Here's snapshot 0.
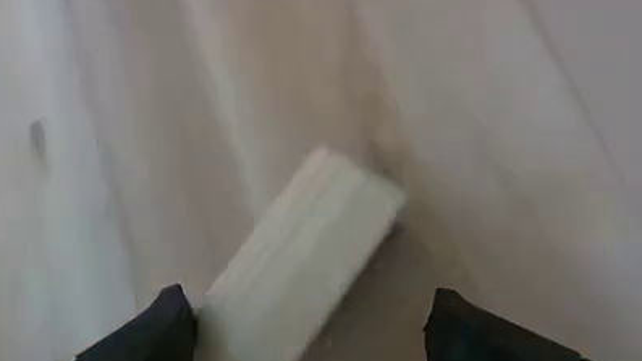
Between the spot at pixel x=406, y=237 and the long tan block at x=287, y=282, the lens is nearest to the long tan block at x=287, y=282.
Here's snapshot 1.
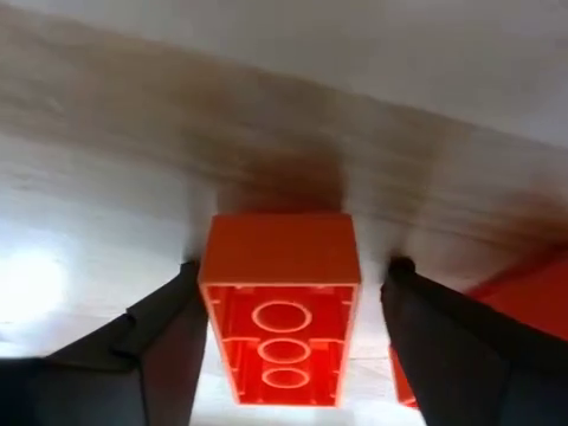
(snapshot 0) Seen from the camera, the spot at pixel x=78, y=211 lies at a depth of 12.7 cm.
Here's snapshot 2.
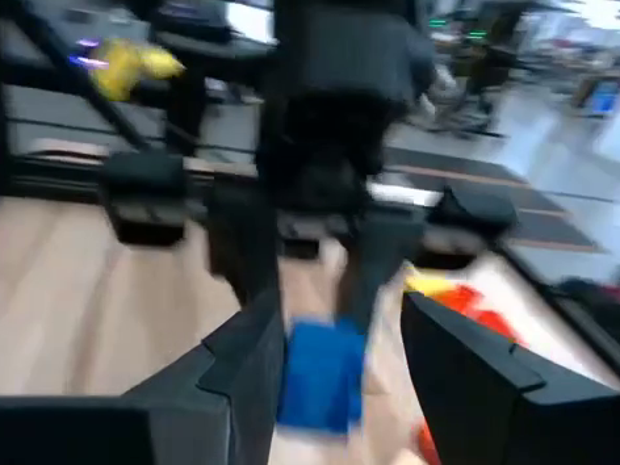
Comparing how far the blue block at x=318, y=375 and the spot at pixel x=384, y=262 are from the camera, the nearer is the blue block at x=318, y=375.
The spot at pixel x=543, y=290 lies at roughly 63.4 cm from the camera.
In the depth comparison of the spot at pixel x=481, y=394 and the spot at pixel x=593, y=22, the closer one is the spot at pixel x=481, y=394.
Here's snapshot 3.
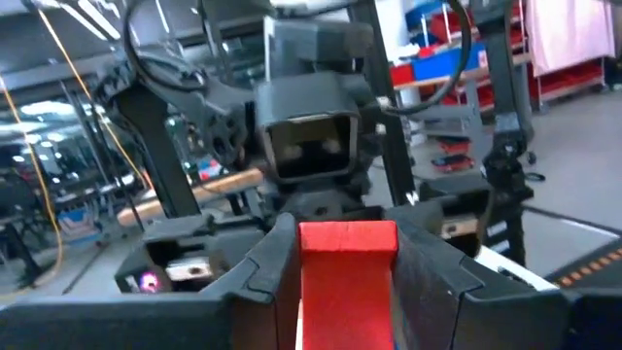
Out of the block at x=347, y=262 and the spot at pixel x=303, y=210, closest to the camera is the block at x=347, y=262.
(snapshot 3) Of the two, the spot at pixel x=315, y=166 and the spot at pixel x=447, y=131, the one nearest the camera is the spot at pixel x=315, y=166.
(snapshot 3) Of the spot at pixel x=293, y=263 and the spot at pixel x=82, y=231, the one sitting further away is the spot at pixel x=82, y=231.
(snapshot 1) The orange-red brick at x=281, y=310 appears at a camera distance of 8.9 cm.
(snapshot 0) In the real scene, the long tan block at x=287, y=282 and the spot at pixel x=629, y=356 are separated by 8.0 cm, point to point.
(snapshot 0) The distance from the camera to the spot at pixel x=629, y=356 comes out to 12.3 cm.
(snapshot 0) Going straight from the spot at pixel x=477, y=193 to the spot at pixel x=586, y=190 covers 2.6 cm.
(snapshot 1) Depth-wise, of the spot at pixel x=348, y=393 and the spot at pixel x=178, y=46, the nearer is the spot at pixel x=178, y=46.
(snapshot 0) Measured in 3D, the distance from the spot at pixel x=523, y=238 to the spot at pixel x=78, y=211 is 11.0 cm.
